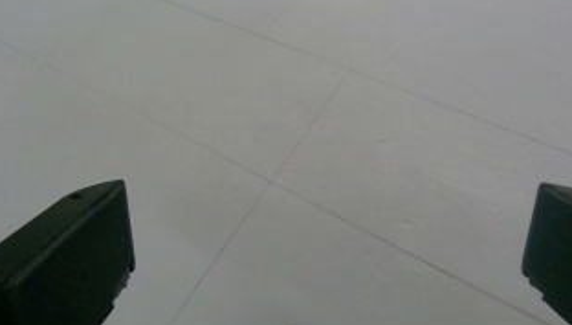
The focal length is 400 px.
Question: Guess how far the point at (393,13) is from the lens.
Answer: around 27.7 cm

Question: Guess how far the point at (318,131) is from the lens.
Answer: around 23.3 cm

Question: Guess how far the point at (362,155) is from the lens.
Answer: around 22.2 cm

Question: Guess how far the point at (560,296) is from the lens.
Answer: around 8.2 cm

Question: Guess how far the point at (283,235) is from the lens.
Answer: around 20.3 cm

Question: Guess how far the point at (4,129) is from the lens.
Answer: around 25.8 cm

